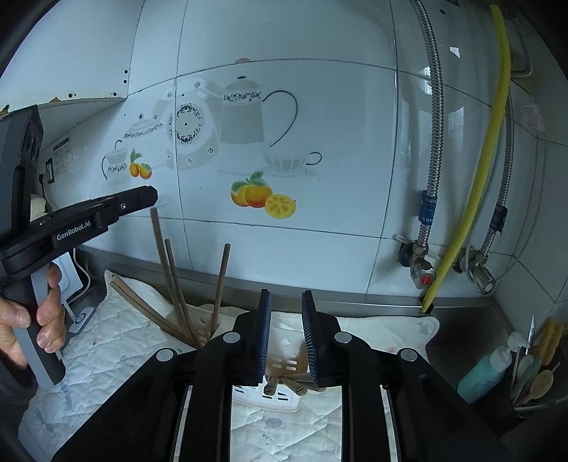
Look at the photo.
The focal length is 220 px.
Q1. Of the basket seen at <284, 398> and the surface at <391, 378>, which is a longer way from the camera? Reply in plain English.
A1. I'd go with the basket seen at <284, 398>.

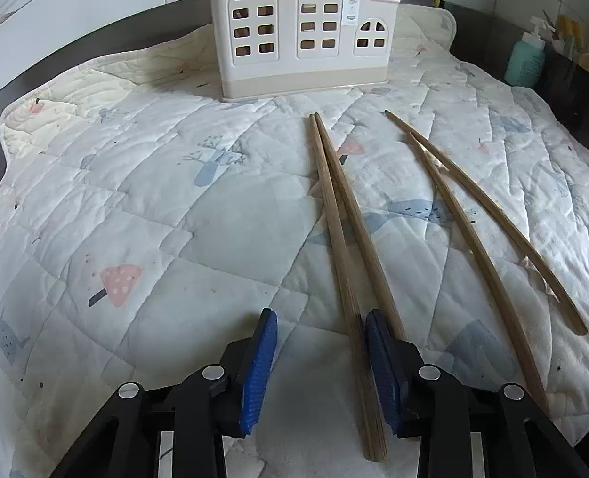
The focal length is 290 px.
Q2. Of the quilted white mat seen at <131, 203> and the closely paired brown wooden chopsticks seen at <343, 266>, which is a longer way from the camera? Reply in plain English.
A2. I'd go with the quilted white mat.

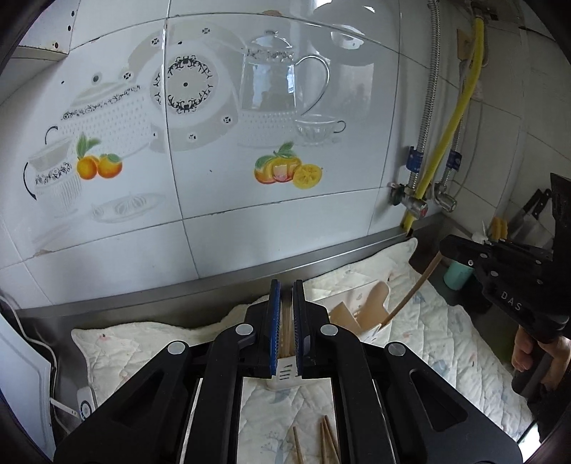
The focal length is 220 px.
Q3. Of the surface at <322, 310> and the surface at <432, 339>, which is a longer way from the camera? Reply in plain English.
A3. I'd go with the surface at <432, 339>.

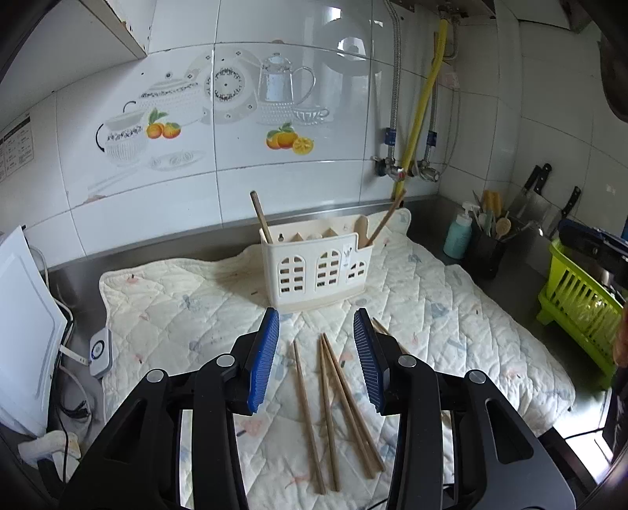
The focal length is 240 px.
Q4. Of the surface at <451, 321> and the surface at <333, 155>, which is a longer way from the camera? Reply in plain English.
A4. I'd go with the surface at <333, 155>.

